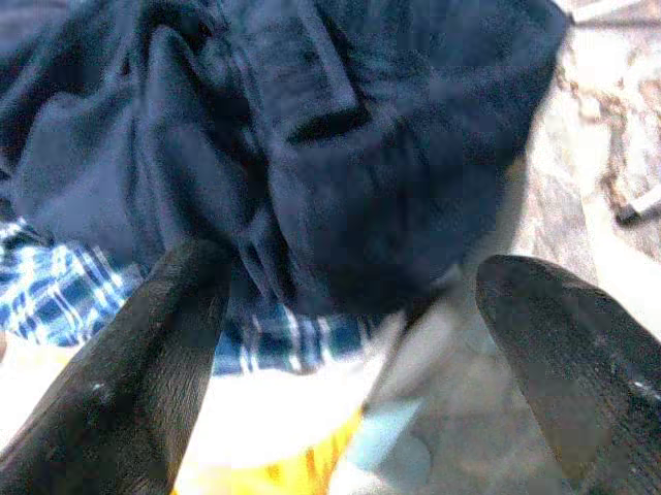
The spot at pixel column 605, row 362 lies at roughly 0.06 meters from the camera.
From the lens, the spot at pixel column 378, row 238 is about 0.12 meters away.
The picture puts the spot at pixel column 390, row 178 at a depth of 0.11 meters.
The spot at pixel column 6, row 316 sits 0.19 meters from the camera.
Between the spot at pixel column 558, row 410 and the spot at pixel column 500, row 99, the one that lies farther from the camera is the spot at pixel column 500, row 99.
